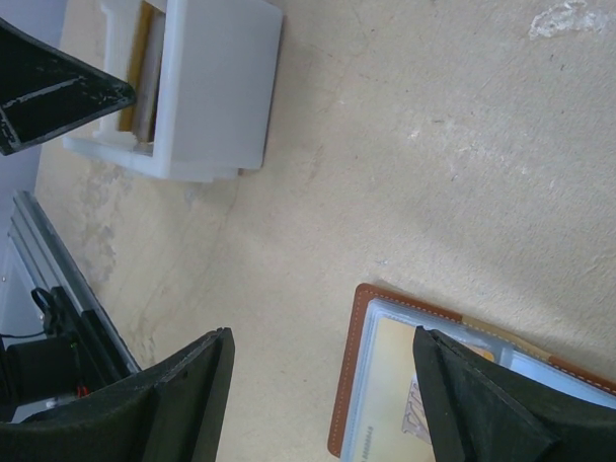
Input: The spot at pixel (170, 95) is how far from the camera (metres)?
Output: 0.23 m
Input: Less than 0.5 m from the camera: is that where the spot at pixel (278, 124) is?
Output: yes
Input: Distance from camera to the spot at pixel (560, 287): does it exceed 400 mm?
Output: no
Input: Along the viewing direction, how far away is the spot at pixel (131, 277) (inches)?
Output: 17 in
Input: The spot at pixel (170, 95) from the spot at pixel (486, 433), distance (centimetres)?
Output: 21 cm
